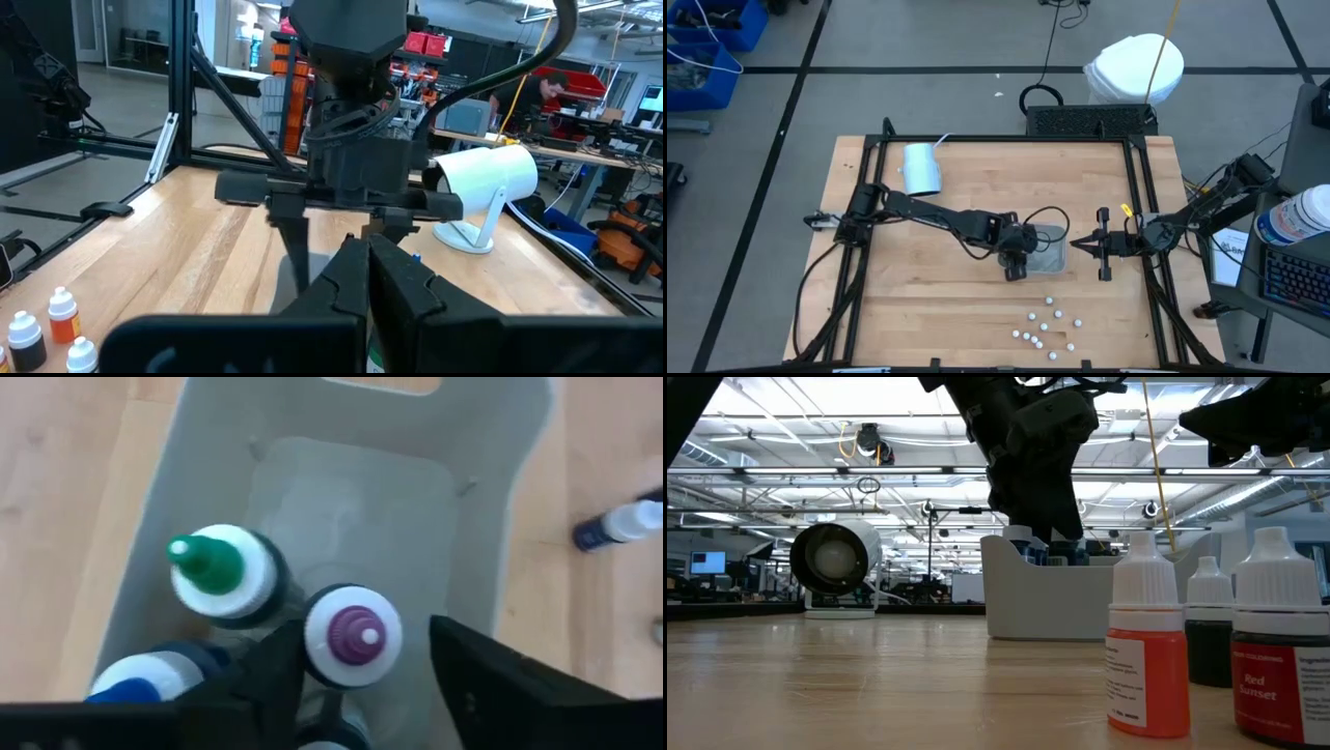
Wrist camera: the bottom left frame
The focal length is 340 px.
The left-right offset of the grey tray at x=312, y=492 with respect to the end effector is 0.024 metres to the left.
Seen from the camera, the grey tray at x=312, y=492 lies at a depth of 0.202 metres.
Relative to where the jaws point in the wrist view, the grey tray at x=312, y=492 is 0.029 metres up.
